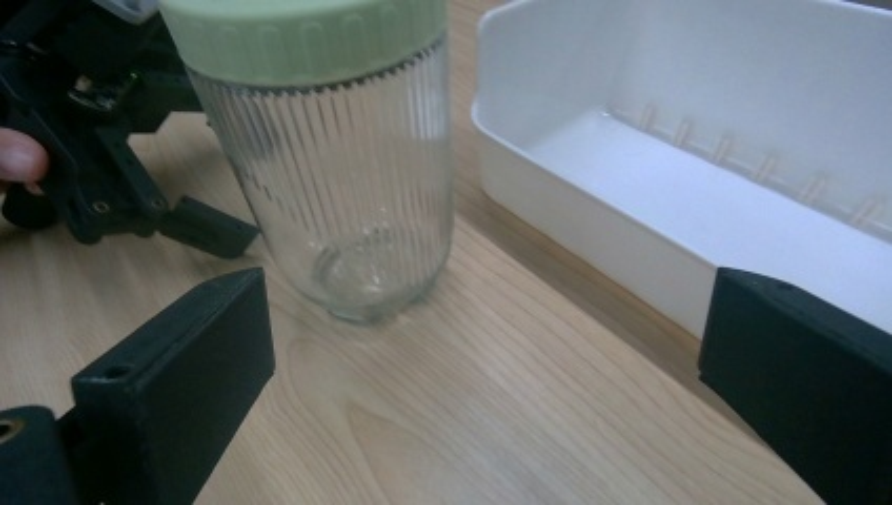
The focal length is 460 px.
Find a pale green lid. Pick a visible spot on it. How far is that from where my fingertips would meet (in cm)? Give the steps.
Where the fingertips would meet: pixel (481, 278), depth: about 11.2 cm
Pale green lid: pixel (255, 43), depth: about 10.4 cm
Forward = object depth - fingertip depth = 10.4 - 11.2 = -0.8 cm
Right of the fingertips: about -5.2 cm
Down from the fingertips: about -5.4 cm
Straight-line distance = sqrt(forward^2 + right^2 + down^2) = sqrt((-0.8)^2 + (-5.2)^2 + (-5.4)^2) = 7.5 cm
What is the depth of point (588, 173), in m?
0.271
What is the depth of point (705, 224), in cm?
23.9
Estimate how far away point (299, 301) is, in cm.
22.0
